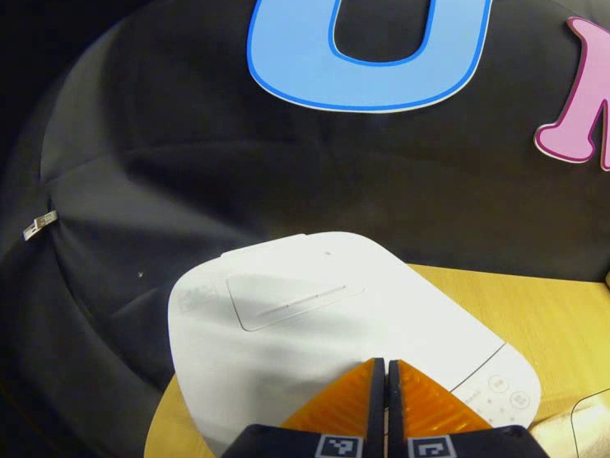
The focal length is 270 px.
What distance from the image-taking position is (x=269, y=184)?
17.00 inches

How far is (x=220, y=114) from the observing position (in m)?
0.35

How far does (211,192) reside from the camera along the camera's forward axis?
18.69 inches

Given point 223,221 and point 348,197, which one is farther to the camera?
point 223,221

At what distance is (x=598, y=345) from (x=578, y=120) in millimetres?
506

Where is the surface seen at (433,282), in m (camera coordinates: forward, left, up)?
(0.477, -0.257, -0.122)

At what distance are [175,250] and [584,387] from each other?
2.896 ft

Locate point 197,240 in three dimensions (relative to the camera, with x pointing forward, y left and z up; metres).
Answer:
(0.564, 0.247, -0.022)

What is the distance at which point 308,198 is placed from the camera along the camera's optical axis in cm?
43.7

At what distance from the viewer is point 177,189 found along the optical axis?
0.48 meters

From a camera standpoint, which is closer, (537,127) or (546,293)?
(537,127)

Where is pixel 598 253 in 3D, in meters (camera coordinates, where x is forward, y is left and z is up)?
(0.315, -0.654, -0.043)

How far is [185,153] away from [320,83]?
263mm

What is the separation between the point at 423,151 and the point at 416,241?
20.5cm

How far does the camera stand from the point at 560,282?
16.29 inches

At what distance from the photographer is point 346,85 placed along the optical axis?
0.932ft

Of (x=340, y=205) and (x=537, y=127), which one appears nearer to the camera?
(x=537, y=127)

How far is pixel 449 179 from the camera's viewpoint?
13.38 inches

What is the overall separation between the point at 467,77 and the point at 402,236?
0.33m

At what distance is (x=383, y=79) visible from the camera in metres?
0.27

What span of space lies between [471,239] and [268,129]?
1.326 feet
